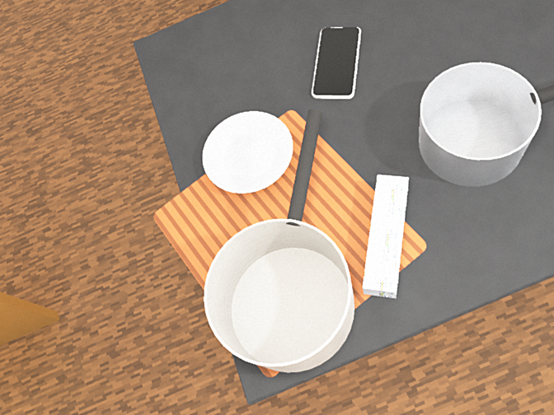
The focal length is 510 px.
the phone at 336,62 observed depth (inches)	36.9
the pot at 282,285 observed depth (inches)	31.4
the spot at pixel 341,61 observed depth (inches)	36.9
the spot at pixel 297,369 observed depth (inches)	27.9
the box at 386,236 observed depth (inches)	29.9
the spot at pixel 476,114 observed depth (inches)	33.3
